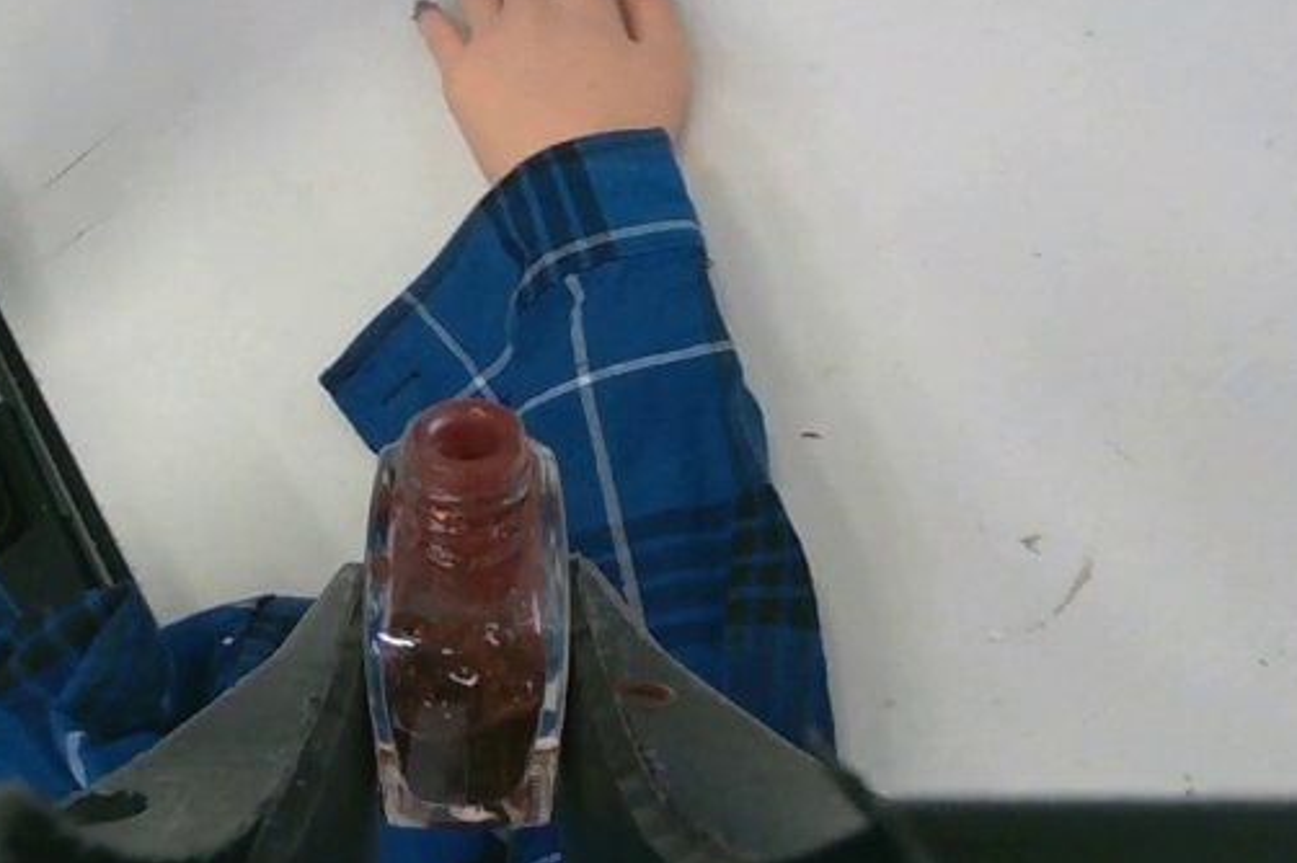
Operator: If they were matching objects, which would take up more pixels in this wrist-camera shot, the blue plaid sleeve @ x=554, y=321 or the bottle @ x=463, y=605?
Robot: the bottle
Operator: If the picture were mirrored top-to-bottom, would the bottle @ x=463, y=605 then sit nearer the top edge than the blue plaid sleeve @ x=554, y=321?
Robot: yes
